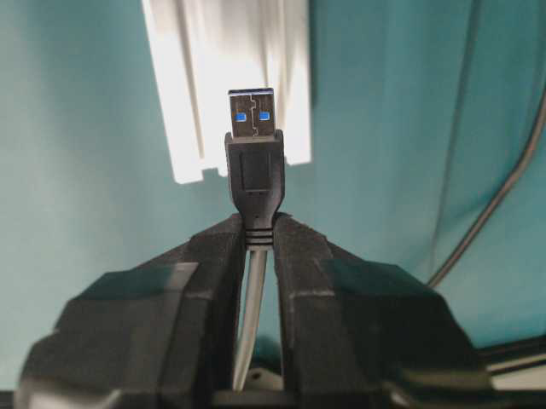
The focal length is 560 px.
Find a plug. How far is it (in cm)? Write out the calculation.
Position in the image: (254, 146)
Opposite edges: (251, 89), (259, 249)
Apparent size = √((259 - 251)² + (249 - 89)²) = 160 px
Physical size ≈ 4.5 cm
Depth = focal length · physical size / apparent size = 560 · 4.5 / 160 = 15.8 cm
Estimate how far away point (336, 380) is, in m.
0.07
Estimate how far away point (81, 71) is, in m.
0.22
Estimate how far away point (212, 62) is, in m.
0.22
